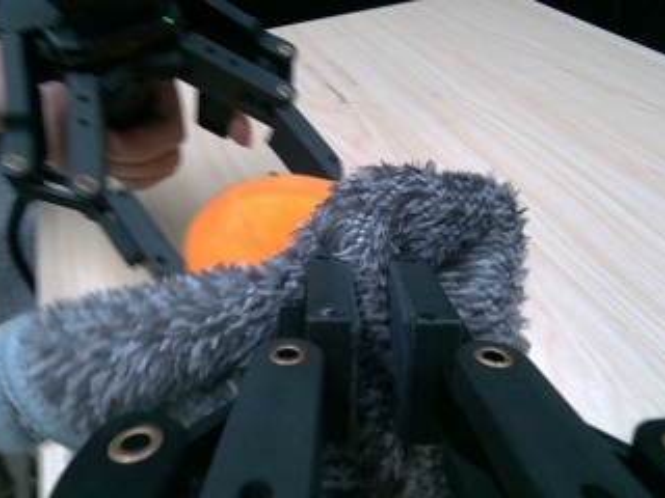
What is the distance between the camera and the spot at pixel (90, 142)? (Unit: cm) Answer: 15.0 cm.
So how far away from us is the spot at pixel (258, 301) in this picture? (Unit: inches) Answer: 3.6 in.
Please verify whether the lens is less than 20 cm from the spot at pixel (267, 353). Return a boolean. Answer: True
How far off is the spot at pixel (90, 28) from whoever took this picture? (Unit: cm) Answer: 16.4 cm.
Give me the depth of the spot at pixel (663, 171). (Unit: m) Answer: 0.339 m.
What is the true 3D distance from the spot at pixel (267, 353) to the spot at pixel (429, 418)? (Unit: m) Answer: 0.031 m.
